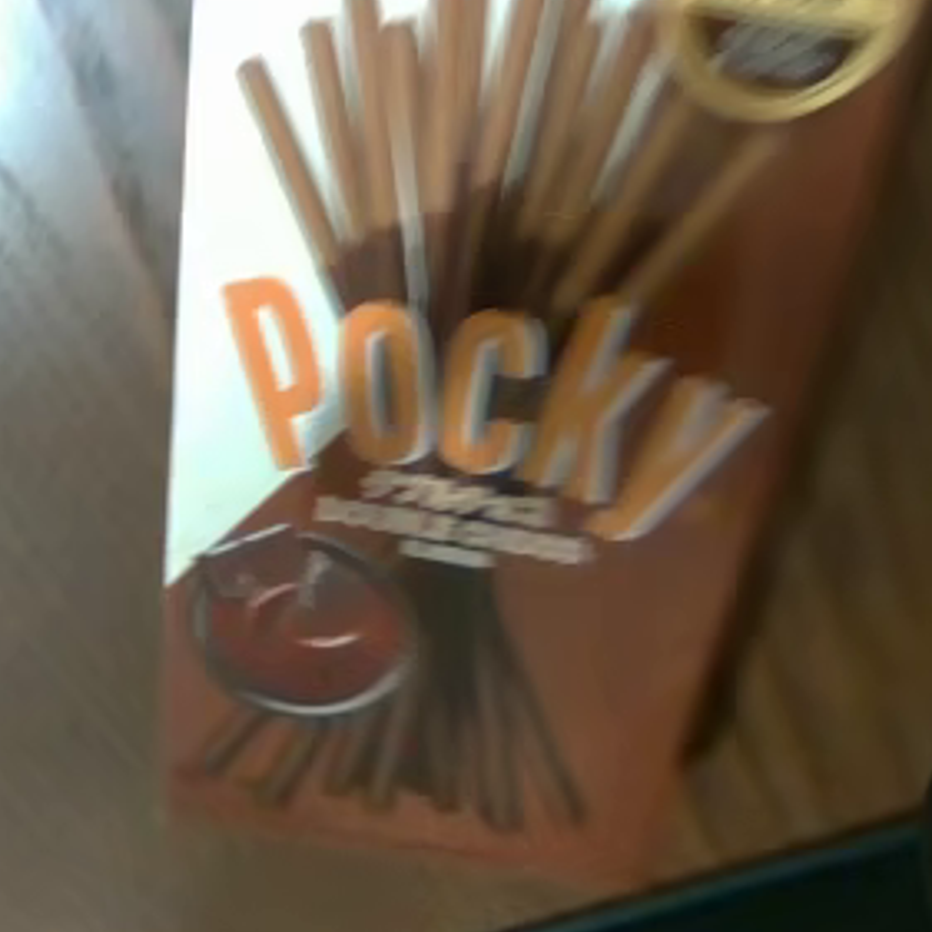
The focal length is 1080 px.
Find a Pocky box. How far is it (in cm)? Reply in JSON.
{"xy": [568, 1], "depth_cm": 11.2}
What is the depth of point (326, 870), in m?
0.204
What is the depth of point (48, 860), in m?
0.207
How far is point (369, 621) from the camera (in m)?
0.149
